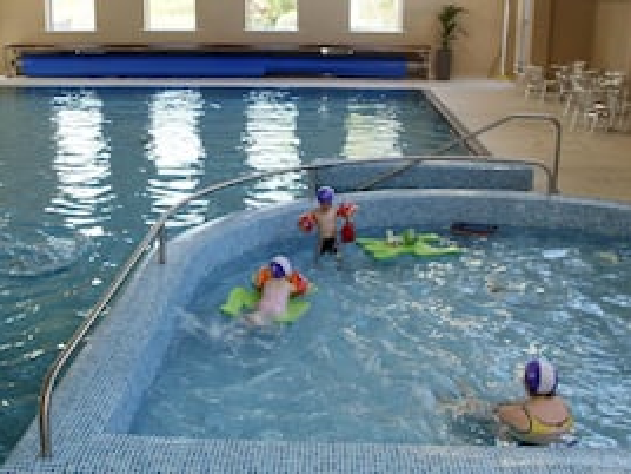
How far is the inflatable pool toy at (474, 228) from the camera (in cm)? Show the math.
Endpoints: (450, 227), (496, 231)
Real size ≈ 36.4 cm
Size in the image = √((496 - 450)² + (231 - 227)²) = 46 px
Focal length ≈ 950 px
Depth = focal length × real size / size in the image = 950 × 36.4 / 46 = 751.7 cm
